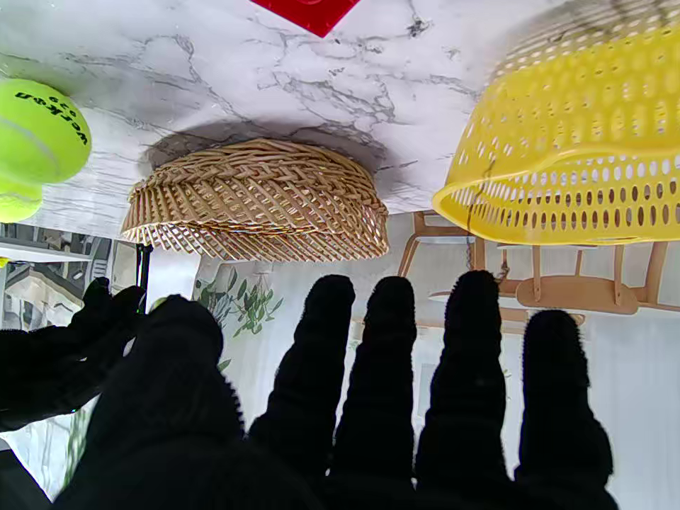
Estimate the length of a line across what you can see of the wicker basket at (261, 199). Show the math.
Real size ≈ 23.3 cm
Opposite edges: (129, 200), (379, 200)
Apparent size = 379 − 129 = 250 px
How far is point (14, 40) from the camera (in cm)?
20.3
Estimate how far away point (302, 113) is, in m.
0.27
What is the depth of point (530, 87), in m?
0.17
